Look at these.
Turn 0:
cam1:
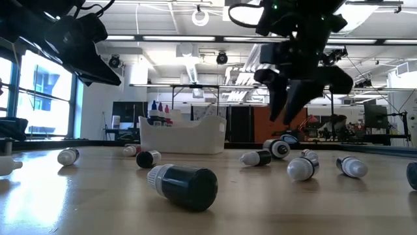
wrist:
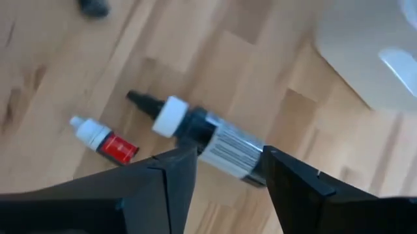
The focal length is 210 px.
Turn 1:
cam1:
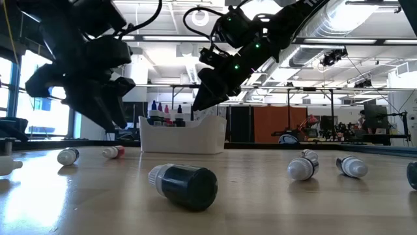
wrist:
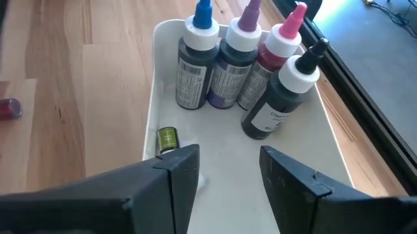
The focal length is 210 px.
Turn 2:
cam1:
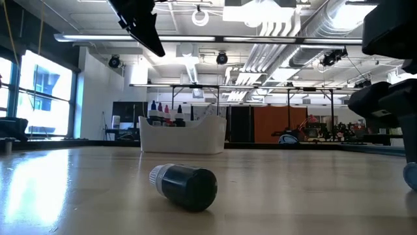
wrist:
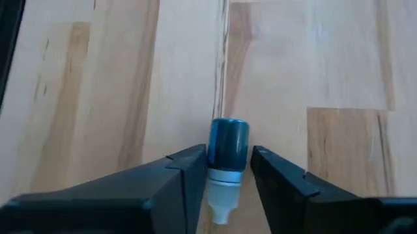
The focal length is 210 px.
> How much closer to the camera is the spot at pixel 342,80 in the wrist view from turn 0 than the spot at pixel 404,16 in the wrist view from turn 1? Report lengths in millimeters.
2029
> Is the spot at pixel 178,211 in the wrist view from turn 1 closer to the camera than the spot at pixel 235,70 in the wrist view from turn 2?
yep
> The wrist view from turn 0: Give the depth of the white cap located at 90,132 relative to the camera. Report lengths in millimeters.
141
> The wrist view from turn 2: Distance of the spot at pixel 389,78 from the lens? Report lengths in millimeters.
95
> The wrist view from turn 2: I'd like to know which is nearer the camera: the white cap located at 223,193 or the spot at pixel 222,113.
white cap located at 223,193
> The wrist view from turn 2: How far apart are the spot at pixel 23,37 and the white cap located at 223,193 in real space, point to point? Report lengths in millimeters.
137
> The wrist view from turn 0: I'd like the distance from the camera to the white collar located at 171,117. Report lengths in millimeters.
136
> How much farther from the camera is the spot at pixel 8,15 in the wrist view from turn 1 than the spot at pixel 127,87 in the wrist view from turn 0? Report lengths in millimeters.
103
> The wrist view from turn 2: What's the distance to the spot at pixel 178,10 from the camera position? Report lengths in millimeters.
110
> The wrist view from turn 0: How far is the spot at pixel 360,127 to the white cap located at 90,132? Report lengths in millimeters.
246
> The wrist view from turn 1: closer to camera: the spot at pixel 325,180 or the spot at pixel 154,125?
spot at pixel 325,180
